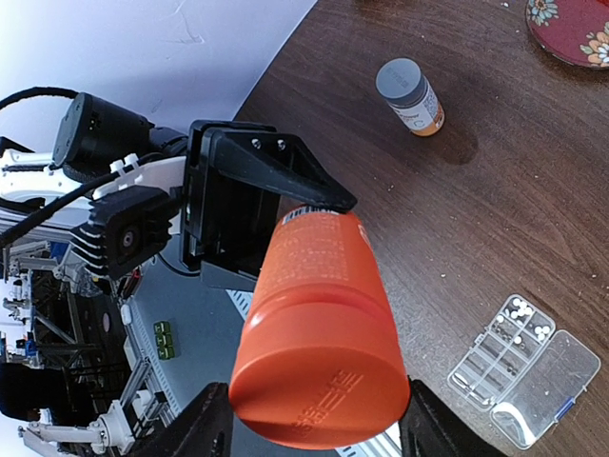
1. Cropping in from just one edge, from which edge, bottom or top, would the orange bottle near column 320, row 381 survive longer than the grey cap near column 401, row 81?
top
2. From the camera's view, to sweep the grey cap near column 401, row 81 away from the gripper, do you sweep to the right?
yes
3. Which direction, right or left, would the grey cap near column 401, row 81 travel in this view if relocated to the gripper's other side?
left
